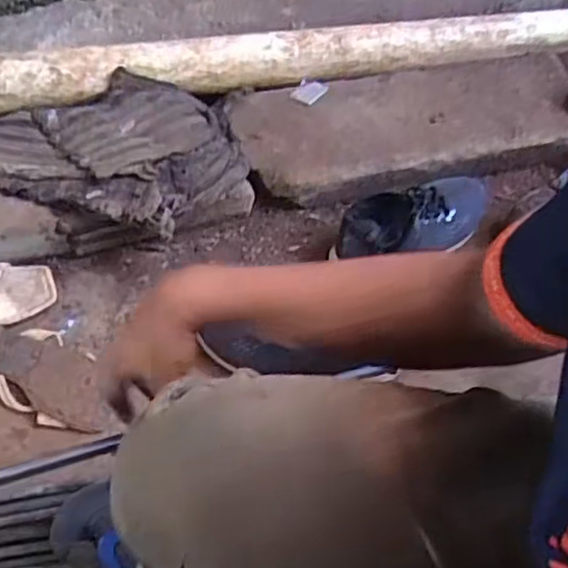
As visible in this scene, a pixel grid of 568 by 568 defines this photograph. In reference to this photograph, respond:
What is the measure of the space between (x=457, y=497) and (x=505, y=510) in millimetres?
28

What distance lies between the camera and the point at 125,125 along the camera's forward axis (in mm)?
1006

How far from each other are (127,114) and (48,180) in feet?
0.518

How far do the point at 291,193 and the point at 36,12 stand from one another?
51.8 centimetres

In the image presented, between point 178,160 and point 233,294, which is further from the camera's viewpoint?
point 178,160

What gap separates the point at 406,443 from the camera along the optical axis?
1.206 feet

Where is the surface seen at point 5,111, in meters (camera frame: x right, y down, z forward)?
(-0.415, -0.257, 1.014)

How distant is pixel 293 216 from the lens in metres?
1.042

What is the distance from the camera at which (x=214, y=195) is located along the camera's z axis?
0.975m

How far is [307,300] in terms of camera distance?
0.482 meters

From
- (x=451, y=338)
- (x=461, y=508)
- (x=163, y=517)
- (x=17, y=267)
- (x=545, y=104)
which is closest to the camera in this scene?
(x=163, y=517)

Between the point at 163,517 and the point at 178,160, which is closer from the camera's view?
the point at 163,517

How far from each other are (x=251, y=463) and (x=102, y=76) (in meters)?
0.840

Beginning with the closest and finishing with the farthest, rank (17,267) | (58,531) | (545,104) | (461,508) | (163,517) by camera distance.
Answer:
(163,517) → (461,508) → (58,531) → (17,267) → (545,104)

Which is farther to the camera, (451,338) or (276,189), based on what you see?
(276,189)

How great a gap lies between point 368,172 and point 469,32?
1.101 feet

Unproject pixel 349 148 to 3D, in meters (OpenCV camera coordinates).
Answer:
(0.099, -0.204, 1.025)

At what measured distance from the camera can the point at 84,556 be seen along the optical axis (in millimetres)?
732

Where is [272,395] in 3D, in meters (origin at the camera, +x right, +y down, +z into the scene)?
(-0.006, 0.059, 0.354)

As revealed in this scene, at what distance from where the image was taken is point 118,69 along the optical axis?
1.030m

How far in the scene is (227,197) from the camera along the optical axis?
986 millimetres

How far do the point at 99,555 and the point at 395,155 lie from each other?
26.73 inches

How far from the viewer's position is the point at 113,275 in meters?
0.975
